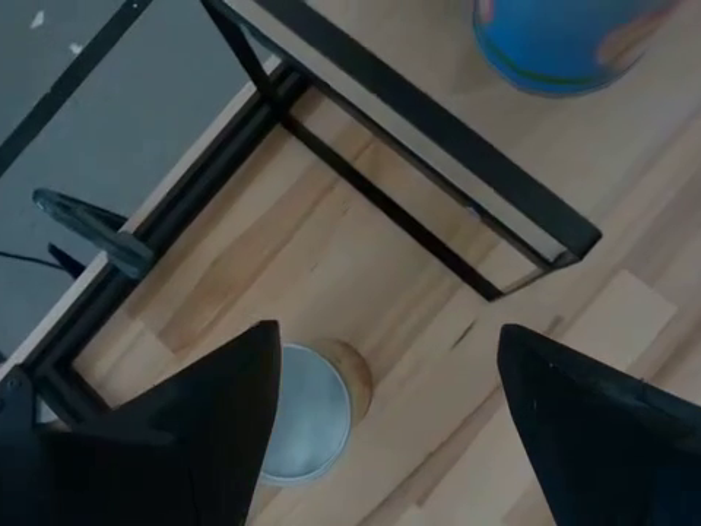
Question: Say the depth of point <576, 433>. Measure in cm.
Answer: 7.7 cm

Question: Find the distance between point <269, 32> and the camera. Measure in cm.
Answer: 18.3 cm

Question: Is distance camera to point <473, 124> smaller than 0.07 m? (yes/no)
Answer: no

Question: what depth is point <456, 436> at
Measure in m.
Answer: 0.306 m

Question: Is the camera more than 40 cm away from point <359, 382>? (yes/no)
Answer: no

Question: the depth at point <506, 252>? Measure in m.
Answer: 0.318 m

